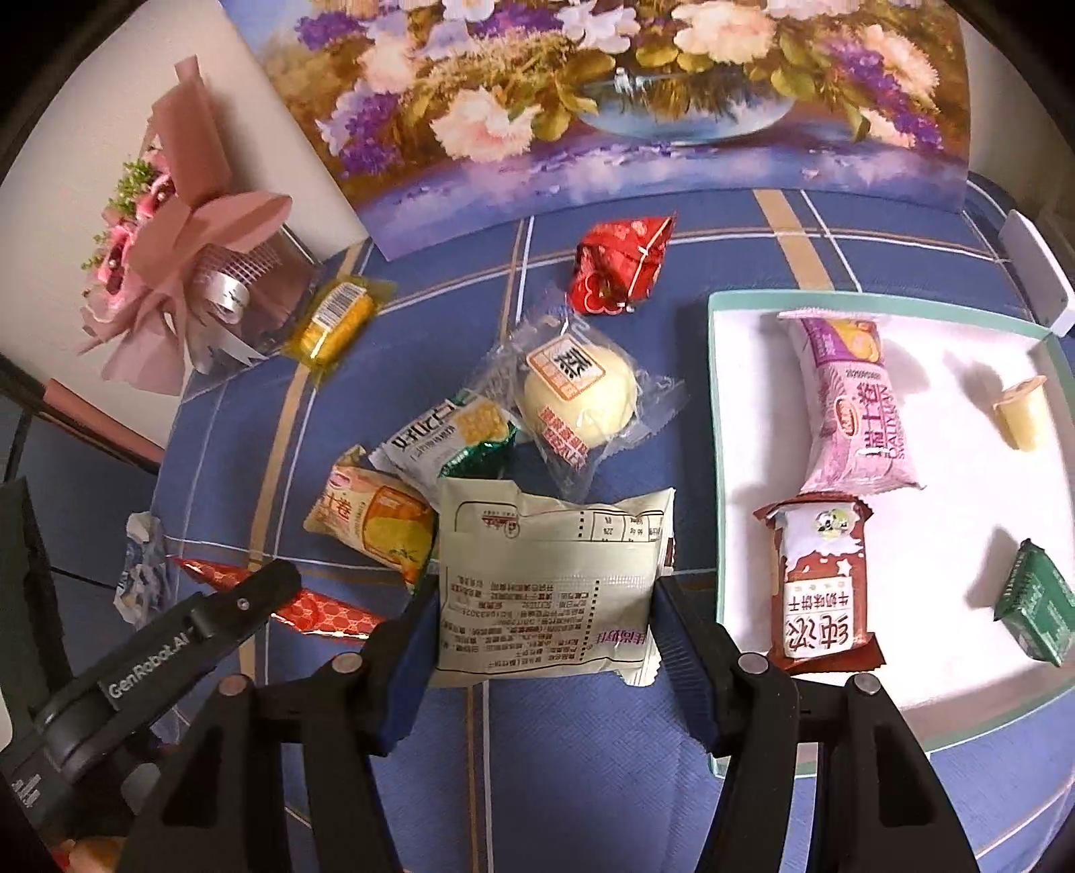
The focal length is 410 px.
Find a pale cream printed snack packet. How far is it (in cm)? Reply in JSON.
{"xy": [551, 577], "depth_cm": 10.1}
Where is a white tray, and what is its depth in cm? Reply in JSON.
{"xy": [740, 417], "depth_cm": 19.2}
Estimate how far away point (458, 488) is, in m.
0.107
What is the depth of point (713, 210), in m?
0.250
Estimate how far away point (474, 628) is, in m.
0.101
